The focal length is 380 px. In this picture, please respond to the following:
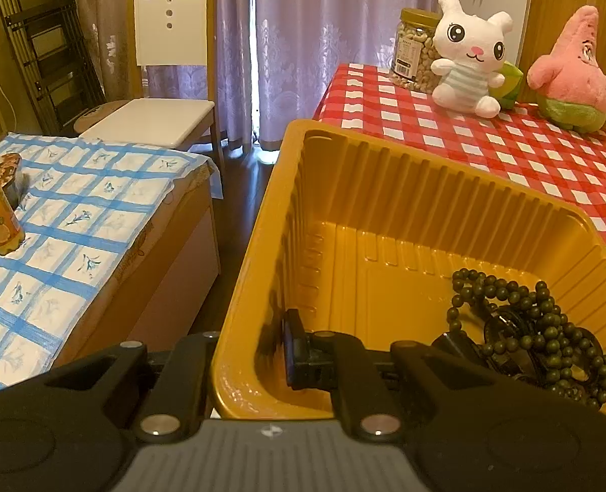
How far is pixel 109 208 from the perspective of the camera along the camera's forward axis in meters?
0.74

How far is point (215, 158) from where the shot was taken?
5.042 ft

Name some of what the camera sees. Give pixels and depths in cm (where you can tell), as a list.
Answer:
- yellow plastic tray [382, 189]: 26.2 cm
- dark green bead strand [532, 325]

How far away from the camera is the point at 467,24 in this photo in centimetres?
45.4

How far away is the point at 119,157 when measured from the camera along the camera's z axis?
89.3cm

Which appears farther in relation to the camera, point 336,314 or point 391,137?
point 391,137

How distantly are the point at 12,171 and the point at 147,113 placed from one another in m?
0.64

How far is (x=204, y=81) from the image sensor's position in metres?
1.43

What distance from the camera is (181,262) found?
3.062ft

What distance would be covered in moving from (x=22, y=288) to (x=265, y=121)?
135.9cm

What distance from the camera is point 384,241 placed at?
0.28 m

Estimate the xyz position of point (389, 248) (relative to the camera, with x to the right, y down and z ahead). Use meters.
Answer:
(0.064, 0.002, 0.272)

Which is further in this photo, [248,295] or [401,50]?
[401,50]

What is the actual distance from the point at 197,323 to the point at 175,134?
60.9cm

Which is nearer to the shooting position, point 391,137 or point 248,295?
point 248,295

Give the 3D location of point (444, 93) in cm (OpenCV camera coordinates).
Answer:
(21.7, -22.5, 50.5)

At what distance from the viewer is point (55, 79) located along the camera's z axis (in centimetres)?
147.6

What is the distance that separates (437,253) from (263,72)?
1488mm
